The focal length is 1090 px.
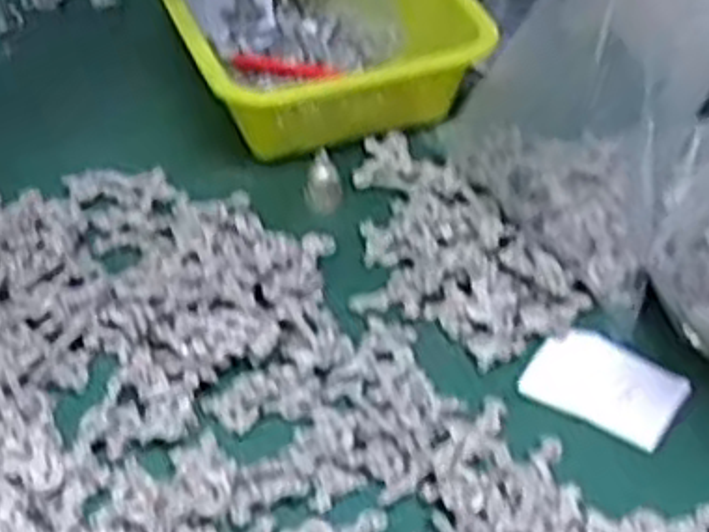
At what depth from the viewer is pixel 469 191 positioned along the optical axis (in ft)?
2.283

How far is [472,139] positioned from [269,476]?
0.295m

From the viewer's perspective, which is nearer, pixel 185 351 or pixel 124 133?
pixel 185 351

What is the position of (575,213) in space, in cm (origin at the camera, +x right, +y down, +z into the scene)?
(12.7, -3.0, 64.2)

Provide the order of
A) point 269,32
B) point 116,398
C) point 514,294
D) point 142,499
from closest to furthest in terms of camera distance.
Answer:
point 142,499
point 116,398
point 514,294
point 269,32

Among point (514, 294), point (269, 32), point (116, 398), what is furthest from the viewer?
point (269, 32)

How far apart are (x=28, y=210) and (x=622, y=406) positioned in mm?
365

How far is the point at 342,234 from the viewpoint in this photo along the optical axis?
2.207 feet

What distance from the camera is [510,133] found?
71.4 centimetres

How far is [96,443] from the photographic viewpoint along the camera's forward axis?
53.9 cm

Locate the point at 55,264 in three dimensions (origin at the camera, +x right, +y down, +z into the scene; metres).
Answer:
(-0.176, -0.001, 0.625)

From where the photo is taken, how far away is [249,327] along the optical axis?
0.589m

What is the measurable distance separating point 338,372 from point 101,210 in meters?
0.207

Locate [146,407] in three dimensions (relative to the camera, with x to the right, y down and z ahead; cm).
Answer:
(-10.8, 7.4, 55.8)

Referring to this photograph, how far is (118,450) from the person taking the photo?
0.539 metres

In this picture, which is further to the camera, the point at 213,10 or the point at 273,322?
the point at 213,10

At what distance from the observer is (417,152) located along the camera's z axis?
74.0cm

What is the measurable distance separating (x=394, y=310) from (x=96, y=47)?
0.365 meters

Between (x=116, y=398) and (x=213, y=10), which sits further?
(x=213, y=10)

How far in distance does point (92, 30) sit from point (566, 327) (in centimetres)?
45.6

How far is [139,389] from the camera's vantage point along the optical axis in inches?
22.26

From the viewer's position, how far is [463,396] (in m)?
0.581

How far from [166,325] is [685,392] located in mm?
276
